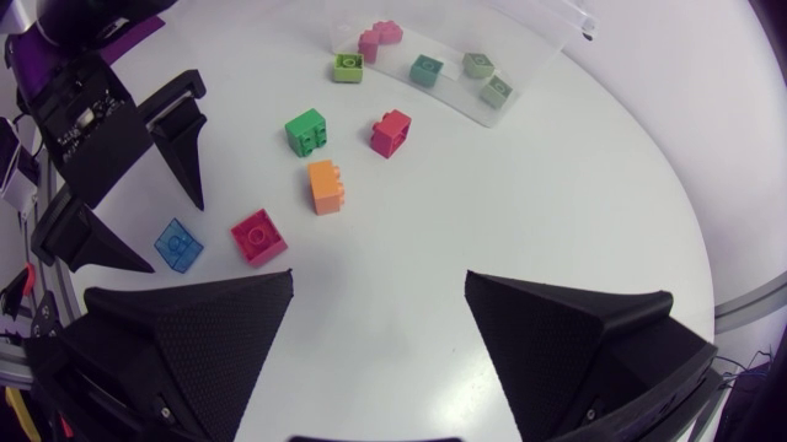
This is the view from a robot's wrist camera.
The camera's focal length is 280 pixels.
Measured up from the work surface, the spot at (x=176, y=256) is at 0.02 m.
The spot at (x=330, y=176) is 0.03 m above the work surface.
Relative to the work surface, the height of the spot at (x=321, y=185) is 0.03 m.
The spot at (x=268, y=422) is 0.00 m above the work surface.
